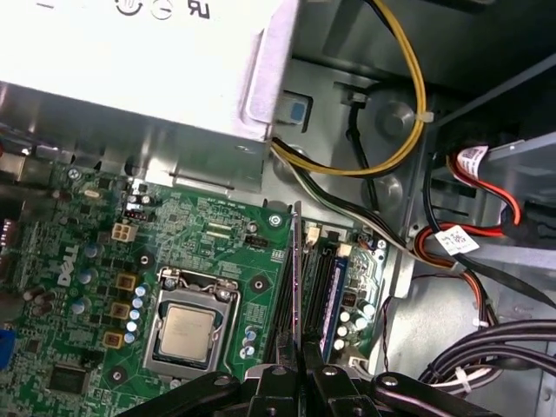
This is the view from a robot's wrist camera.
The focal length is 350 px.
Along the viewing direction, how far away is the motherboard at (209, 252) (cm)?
around 22.5 centimeters
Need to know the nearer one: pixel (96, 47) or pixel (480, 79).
pixel (96, 47)
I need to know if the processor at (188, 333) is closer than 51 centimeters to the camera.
yes
